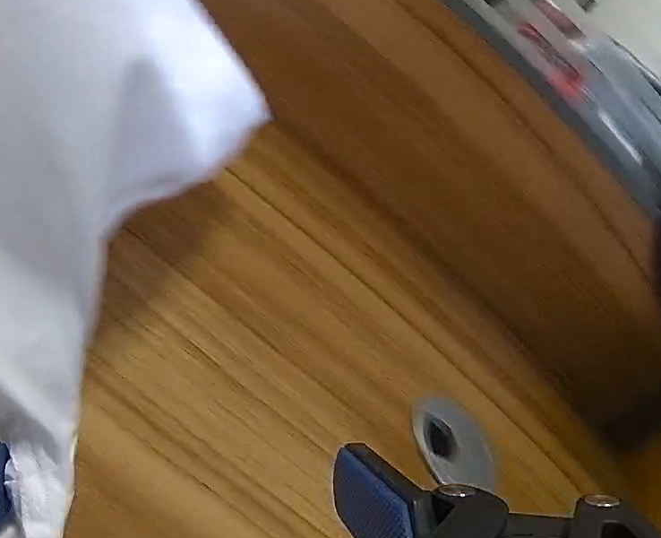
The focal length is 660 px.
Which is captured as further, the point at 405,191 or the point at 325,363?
the point at 405,191

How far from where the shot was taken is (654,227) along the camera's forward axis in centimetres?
35.3

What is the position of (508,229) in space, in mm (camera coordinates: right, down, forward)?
(102, -22, 372)

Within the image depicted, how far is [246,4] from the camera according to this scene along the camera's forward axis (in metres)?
0.343

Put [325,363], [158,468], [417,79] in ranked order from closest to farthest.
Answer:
[158,468] < [325,363] < [417,79]

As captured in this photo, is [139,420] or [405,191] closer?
[139,420]

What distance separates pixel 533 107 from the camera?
0.343m

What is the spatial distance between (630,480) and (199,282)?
1.062 feet

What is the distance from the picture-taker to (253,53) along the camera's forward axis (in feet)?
1.158

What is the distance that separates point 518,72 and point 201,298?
21.4 centimetres

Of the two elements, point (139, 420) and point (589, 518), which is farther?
point (139, 420)

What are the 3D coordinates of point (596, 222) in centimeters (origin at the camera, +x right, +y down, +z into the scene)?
(15.3, -2.7, 36.0)

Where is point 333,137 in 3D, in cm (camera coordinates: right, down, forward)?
(0.3, -7.2, 36.7)

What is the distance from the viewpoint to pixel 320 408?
23.8 cm

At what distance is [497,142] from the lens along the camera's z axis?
0.353 m

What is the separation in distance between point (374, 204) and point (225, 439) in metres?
0.202

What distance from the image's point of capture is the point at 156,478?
0.573ft

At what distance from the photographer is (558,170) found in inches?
13.92

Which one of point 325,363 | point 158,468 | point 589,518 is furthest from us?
point 325,363

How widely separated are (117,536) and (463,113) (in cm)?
27.7

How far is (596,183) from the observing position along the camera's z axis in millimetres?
352

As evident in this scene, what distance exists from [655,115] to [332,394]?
0.240m

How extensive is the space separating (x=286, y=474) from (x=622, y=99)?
267 millimetres
